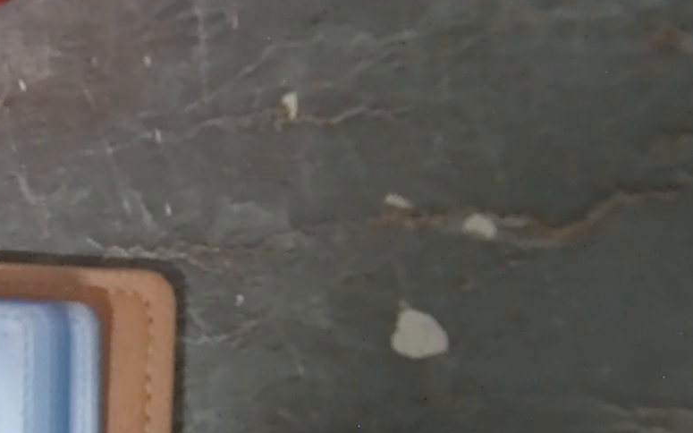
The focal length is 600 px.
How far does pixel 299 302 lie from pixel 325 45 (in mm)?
36

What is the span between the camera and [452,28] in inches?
3.80

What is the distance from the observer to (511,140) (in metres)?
0.097

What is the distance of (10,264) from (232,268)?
37mm

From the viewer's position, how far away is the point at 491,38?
0.319 feet

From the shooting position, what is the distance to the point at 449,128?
0.316ft

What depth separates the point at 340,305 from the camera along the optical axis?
0.095m

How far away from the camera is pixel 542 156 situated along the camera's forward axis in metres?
0.098

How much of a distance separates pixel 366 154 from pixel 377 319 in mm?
23

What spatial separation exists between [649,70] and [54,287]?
90 mm

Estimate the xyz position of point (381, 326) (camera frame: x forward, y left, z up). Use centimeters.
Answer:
(9.5, -0.4, -1.6)

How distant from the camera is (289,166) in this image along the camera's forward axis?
9.4 cm

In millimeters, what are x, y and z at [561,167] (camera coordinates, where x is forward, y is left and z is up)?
(98, -28, 6)

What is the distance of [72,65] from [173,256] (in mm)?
33

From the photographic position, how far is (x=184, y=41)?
9.2 centimetres

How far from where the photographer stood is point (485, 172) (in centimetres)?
9.7

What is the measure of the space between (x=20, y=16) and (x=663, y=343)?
10.5 cm

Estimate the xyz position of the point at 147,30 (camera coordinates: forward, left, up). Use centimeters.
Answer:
(9.2, 3.1, 2.8)
